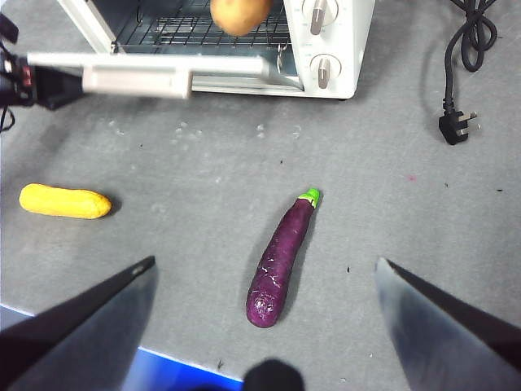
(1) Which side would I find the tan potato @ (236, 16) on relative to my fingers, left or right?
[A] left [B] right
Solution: [A]
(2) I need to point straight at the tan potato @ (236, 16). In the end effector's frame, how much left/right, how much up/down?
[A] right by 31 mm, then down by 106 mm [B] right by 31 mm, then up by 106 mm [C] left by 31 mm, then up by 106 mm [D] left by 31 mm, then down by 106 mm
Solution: [C]
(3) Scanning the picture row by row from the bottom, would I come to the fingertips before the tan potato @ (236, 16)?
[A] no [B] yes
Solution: [B]
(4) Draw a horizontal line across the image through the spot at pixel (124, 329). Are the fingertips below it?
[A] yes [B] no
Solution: [B]
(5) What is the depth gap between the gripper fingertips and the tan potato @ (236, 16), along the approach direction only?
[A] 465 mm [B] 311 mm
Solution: [B]
